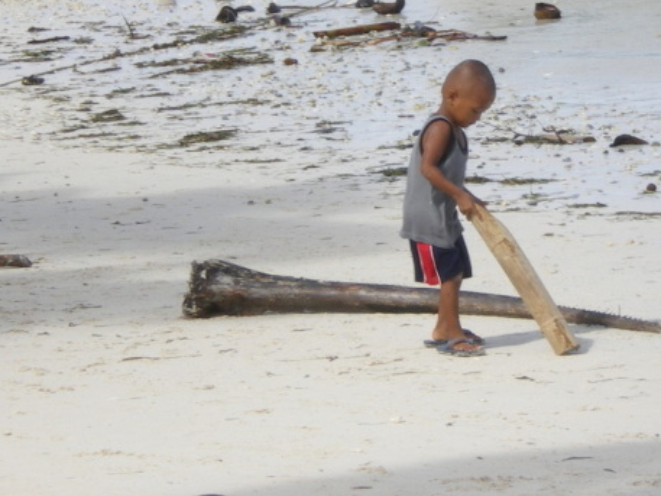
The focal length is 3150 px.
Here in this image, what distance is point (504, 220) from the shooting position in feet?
43.9

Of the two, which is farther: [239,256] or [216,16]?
[216,16]

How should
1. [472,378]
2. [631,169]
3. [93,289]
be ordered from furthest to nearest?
[631,169]
[93,289]
[472,378]

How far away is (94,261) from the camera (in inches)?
487

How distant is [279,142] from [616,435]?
8.18 m

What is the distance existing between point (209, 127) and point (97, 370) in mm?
7577

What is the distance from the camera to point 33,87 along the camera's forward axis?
64.7 feet

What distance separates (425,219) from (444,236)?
91mm

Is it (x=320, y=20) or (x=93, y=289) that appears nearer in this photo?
(x=93, y=289)

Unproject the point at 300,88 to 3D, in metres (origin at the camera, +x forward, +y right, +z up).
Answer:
(18.96, -0.18, 0.96)

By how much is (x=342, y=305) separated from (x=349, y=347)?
68 cm

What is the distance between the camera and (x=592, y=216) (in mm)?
13516

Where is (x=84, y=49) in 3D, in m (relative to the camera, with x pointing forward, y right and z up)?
(22.04, -1.71, 1.38)

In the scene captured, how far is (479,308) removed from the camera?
10.8 m

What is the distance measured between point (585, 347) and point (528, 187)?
4386mm

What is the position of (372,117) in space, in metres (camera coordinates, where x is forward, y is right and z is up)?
(17.34, 0.23, 0.72)

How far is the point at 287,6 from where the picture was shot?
80.7ft

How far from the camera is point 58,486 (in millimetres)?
7743

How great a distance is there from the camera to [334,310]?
1102 cm

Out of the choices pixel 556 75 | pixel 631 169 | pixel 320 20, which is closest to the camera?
pixel 631 169

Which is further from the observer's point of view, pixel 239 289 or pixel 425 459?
pixel 239 289

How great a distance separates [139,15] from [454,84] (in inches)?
588

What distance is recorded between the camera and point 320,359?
10004 mm
